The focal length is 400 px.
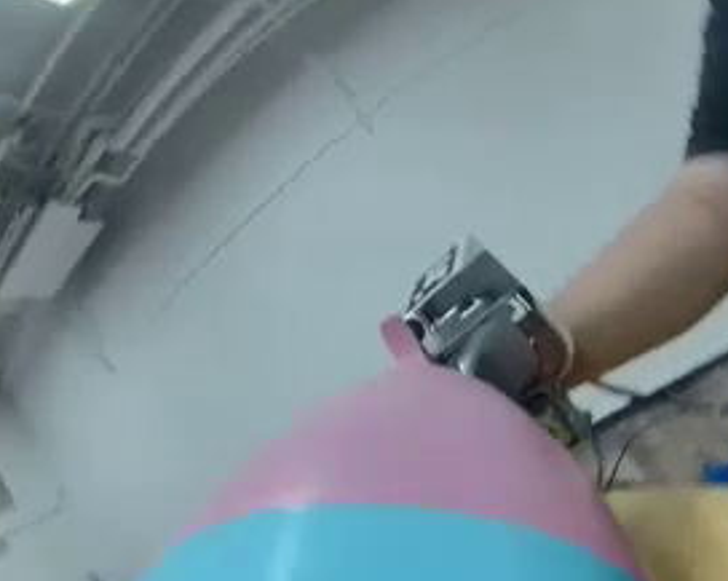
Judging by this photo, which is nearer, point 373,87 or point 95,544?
point 373,87

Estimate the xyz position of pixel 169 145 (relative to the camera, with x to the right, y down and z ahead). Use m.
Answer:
(-1.412, -1.135, 2.984)

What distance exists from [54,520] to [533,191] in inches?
207.80

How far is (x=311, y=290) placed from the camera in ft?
8.71

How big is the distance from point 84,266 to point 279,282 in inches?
77.10

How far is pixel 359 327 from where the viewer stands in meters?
2.56

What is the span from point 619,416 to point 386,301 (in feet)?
5.16

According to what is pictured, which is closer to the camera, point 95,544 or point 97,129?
point 97,129

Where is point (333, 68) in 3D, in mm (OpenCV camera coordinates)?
(-195, -1432, 2628)

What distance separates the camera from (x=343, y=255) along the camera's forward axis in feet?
8.51

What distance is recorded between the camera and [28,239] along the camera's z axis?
247.7cm

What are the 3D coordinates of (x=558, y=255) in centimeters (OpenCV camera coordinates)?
(108.7, -24.0, 224.1)

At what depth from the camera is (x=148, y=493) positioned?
306.2cm

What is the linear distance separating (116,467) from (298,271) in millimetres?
2563

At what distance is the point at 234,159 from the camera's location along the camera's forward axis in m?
2.83

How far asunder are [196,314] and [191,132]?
132.4cm

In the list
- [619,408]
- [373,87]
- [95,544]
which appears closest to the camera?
[619,408]

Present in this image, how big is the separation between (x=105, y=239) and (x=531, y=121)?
3197 millimetres

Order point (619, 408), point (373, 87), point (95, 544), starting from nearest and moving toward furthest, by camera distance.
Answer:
point (619, 408), point (373, 87), point (95, 544)

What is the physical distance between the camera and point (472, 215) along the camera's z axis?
93.84 inches

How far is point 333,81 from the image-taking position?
262.8cm

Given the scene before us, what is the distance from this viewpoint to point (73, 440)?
3.35 metres
